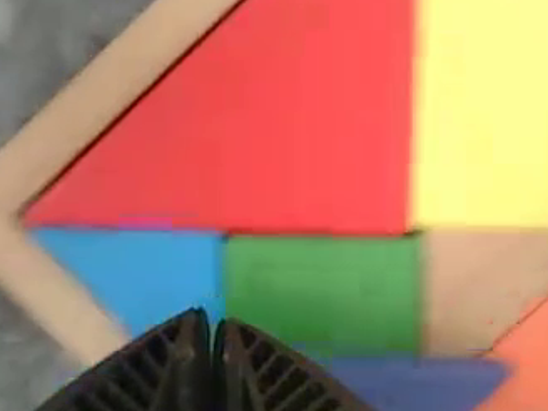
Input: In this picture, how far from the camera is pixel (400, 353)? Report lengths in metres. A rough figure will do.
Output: 0.14 metres
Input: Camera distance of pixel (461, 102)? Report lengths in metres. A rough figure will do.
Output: 0.13 metres
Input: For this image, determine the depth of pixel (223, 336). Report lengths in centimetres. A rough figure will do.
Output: 12 centimetres
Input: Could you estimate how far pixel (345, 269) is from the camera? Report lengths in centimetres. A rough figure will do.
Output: 14 centimetres
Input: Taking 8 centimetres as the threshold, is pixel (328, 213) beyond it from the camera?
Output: Yes
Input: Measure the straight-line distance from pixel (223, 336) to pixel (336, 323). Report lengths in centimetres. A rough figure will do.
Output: 2 centimetres
